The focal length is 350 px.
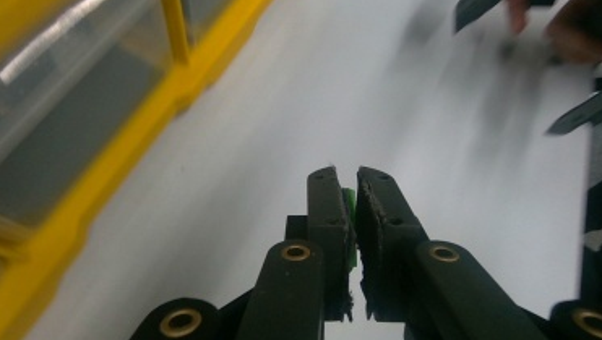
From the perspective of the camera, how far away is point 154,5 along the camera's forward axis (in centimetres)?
16.1

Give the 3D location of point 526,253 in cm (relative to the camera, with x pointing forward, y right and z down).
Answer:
(22.6, 15.1, 5.6)

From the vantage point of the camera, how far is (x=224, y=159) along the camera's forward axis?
21.5 centimetres

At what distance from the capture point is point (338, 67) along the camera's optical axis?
0.852 ft

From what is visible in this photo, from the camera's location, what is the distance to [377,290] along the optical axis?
3.11 inches

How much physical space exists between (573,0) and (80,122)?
0.318m

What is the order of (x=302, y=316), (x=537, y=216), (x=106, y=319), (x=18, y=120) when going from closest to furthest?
1. (x=302, y=316)
2. (x=18, y=120)
3. (x=106, y=319)
4. (x=537, y=216)

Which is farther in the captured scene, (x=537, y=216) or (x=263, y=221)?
(x=537, y=216)

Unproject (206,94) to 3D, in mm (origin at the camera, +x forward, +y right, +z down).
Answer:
(231, -61, -49)

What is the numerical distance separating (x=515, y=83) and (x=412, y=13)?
10.4 centimetres

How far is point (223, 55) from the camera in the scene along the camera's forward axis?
222mm

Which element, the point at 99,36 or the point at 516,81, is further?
the point at 516,81

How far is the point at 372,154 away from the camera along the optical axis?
235mm

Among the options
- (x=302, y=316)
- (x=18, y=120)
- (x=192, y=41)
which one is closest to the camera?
(x=302, y=316)

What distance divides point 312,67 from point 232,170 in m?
0.099

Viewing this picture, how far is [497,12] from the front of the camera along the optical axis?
1.042ft

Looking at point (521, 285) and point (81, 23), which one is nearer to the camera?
point (81, 23)

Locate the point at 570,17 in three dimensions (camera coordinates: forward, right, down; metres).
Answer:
(0.246, 0.195, -0.111)

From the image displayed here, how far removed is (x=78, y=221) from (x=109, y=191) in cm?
2.1

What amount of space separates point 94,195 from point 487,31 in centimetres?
32.6

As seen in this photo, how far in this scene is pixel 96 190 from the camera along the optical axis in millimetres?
170

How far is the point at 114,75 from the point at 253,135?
87 millimetres

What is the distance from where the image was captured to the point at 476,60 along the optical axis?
0.946 feet
